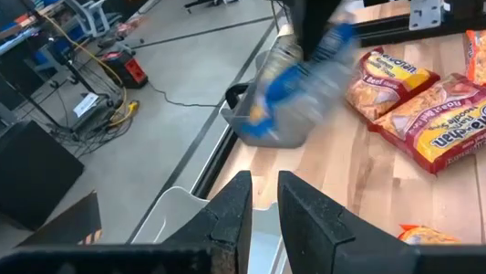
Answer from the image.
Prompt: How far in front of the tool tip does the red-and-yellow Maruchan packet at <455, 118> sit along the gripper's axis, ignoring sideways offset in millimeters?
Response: 256

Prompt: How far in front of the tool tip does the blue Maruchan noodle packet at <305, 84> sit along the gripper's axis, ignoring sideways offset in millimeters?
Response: 183

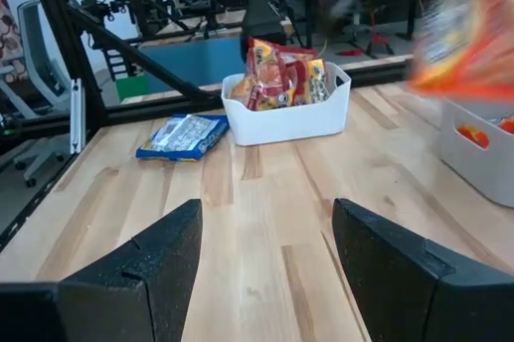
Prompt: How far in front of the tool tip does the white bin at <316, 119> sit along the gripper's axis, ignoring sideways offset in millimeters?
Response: 379

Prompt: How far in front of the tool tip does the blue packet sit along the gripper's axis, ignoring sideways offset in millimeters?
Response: 419

